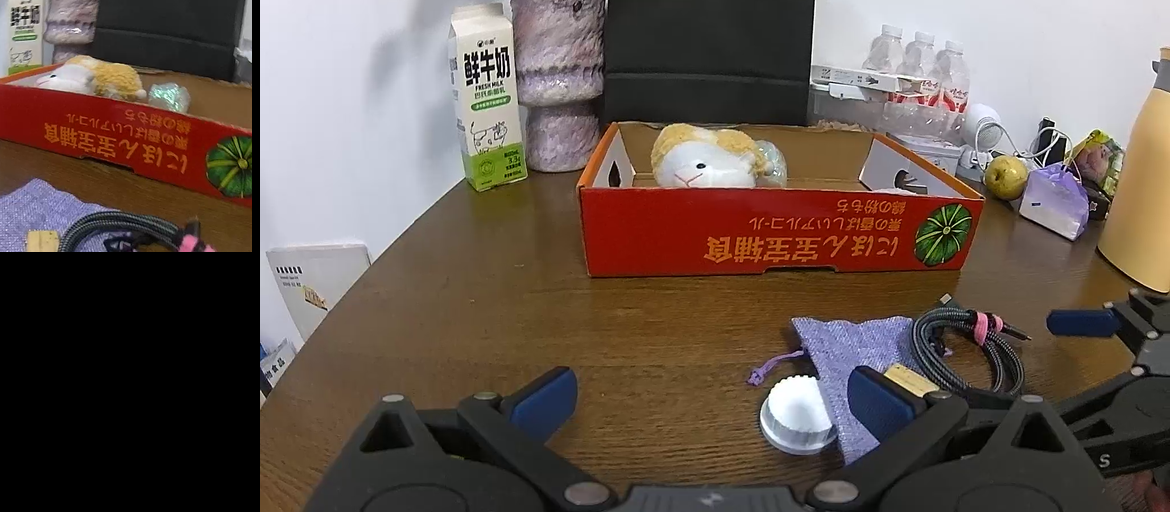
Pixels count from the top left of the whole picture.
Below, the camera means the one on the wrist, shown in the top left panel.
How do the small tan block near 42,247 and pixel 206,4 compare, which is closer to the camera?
the small tan block near 42,247
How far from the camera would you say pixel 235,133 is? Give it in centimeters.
23.2cm
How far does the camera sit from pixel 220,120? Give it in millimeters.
455mm
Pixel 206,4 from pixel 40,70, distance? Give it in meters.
0.273m
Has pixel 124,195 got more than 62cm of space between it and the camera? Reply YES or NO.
NO
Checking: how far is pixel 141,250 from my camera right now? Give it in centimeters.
18.7cm
